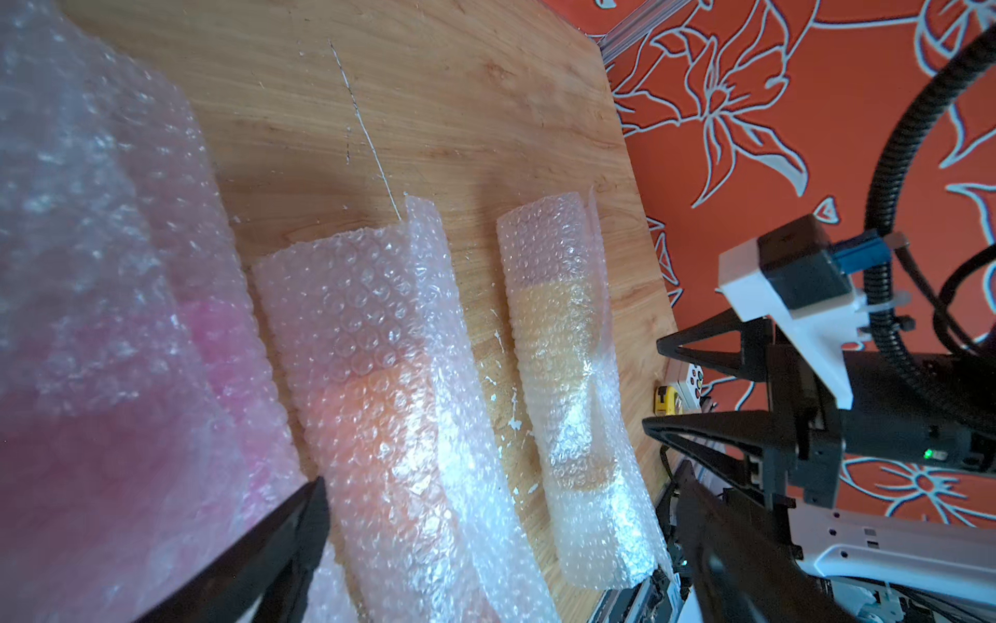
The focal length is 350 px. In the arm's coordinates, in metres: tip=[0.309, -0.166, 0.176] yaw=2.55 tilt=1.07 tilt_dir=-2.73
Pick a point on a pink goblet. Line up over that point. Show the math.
Pink goblet: pixel (107, 458)
Where the gripper would land: (357, 477)
Offset right in the image ~ -0.080 m
Offset up in the image ~ 0.010 m
Image right, in the arm's axes = (cos(yaw), sin(yaw)) = (cos(2.55), sin(2.55)) = (-0.830, 0.558)
Image up, in the arm's axes = (-sin(yaw), cos(yaw)) = (-0.558, -0.830)
Move = offset right * image right + offset up * image up = -0.080 * (-0.830, 0.558) + 0.010 * (-0.558, -0.830) = (0.061, -0.053) m
Goal = tip + move = (0.309, -0.166) + (0.061, -0.053) = (0.370, -0.219) m
Length of the move = sqrt(0.061**2 + (-0.053)**2) = 0.081 m
Lined up before the move (within 0.02 m)? 0.081 >= 0.02, so no
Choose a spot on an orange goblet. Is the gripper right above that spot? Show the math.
Orange goblet: pixel (372, 416)
Where the gripper would land: (357, 477)
Offset right in the image ~ -0.002 m
Offset up in the image ~ 0.024 m
Image right, in the arm's axes = (cos(yaw), sin(yaw)) = (cos(2.55), sin(2.55)) = (-0.830, 0.558)
Image up, in the arm's axes = (-sin(yaw), cos(yaw)) = (-0.558, -0.830)
Move = offset right * image right + offset up * image up = -0.002 * (-0.830, 0.558) + 0.024 * (-0.558, -0.830) = (-0.012, -0.021) m
Goal = tip + move = (0.309, -0.166) + (-0.012, -0.021) = (0.297, -0.187) m
Length of the move = sqrt((-0.012)**2 + (-0.021)**2) = 0.024 m
Lined up (within 0.02 m)? 0.024 >= 0.02, so no
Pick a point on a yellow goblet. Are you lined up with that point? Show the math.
Yellow goblet: pixel (556, 323)
Where the gripper would land: (357, 477)
Offset right in the image ~ 0.158 m
Offset up in the image ~ 0.104 m
Image right, in the arm's axes = (cos(yaw), sin(yaw)) = (cos(2.55), sin(2.55)) = (-0.830, 0.558)
Image up, in the arm's axes = (-sin(yaw), cos(yaw)) = (-0.558, -0.830)
Move = offset right * image right + offset up * image up = 0.158 * (-0.830, 0.558) + 0.104 * (-0.558, -0.830) = (-0.189, 0.002) m
Goal = tip + move = (0.309, -0.166) + (-0.189, 0.002) = (0.120, -0.164) m
Length of the move = sqrt((-0.189)**2 + 0.002**2) = 0.189 m
Lined up (within 0.02 m)? 0.189 >= 0.02, so no
